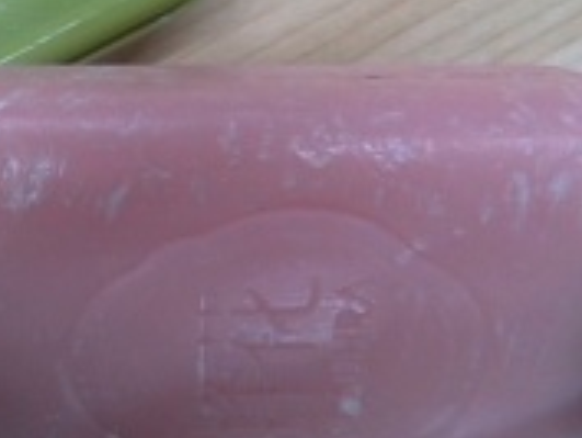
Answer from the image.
### Estimate how far from the lens point (284, 307) is. Use m.
~0.069 meters.

### Assess if point (442, 212) is at a larger distance from the camera than point (156, 51). Answer yes or no.
No.

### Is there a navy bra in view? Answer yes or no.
No.

### The pink soap bar at pixel (277, 298) — depth (m)?
~0.068 meters.

